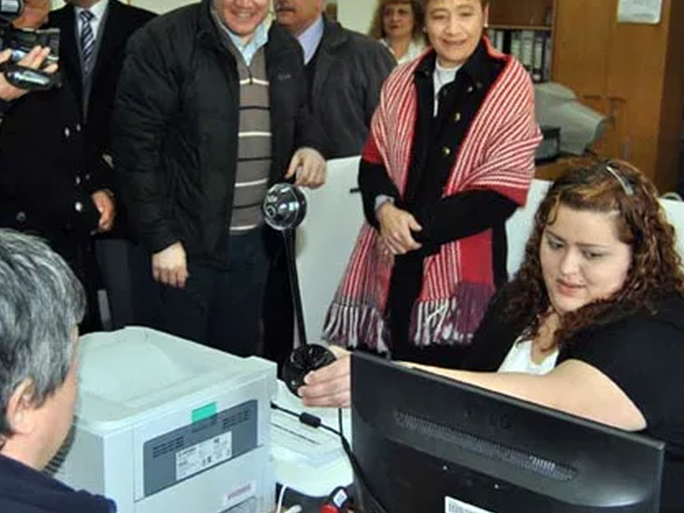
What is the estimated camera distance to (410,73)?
268 centimetres

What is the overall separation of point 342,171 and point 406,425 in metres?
1.98

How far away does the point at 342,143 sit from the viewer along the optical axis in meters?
3.53

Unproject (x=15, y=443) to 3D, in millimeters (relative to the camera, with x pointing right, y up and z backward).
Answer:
(-345, -197, -1092)

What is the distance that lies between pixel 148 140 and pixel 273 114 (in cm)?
35

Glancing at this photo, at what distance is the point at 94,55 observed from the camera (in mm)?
3312

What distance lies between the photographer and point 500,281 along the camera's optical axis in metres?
2.64

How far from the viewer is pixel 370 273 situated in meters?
2.76

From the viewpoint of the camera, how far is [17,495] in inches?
39.6

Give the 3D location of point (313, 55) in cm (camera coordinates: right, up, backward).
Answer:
(-10, 70, -356)

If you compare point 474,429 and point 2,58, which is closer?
point 474,429

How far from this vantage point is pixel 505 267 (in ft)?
8.78

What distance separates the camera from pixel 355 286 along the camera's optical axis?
2780 mm

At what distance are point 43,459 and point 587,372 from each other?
2.75 ft

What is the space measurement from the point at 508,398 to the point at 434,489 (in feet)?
0.59

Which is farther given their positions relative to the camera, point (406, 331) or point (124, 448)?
point (406, 331)

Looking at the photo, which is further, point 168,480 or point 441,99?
point 441,99

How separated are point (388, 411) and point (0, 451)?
1.66 ft

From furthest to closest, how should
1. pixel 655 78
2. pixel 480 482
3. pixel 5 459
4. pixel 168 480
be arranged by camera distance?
pixel 655 78 > pixel 168 480 > pixel 480 482 > pixel 5 459

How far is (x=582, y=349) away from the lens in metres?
1.64

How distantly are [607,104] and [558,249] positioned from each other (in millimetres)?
5155

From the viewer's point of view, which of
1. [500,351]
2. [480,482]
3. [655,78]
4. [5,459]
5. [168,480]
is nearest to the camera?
[5,459]

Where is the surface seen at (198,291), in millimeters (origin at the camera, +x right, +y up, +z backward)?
(-393, -97, -2819)
